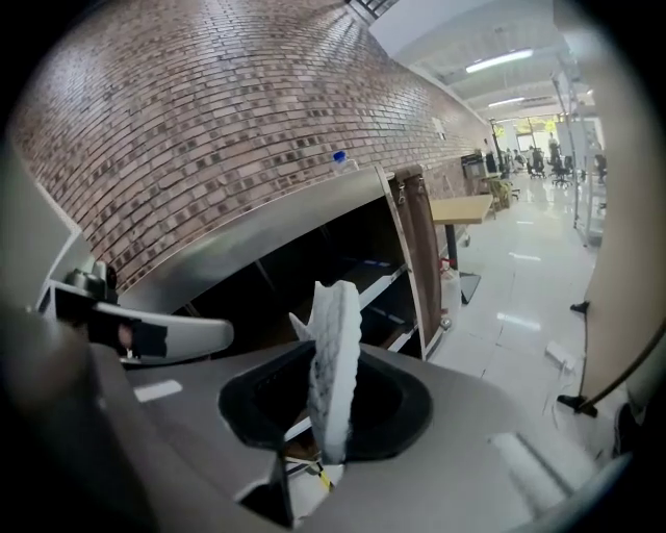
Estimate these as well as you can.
Could you estimate how far the point at x=203, y=178 is from the camera?
Answer: About 0.540 m
Say the depth of the point at x=296, y=202.
Answer: About 0.273 m
Which one is deeper in the image, the point at x=258, y=230 or the point at x=353, y=166?
Answer: The point at x=353, y=166
Tell me the distance from the viewpoint to the point at x=364, y=186.
Answer: About 0.347 m
